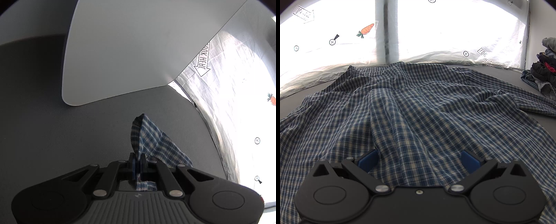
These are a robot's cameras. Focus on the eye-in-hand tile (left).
Please report the distance between the lens and the surface at column 175, row 130. [inches] Digits only.

14.4

Please report the distance between the lens and the white board at column 129, row 51. [inches] Digits only.

7.8

Please report the distance between the lens and the surface at column 213, row 88. [inches] Digits only.

16.8

Please report the distance between the lens and the surface at column 72, row 116. [inches] Digits only.

8.8

Please report the distance between the lens and the surface at column 84, row 86. [inches] Digits only.

8.2

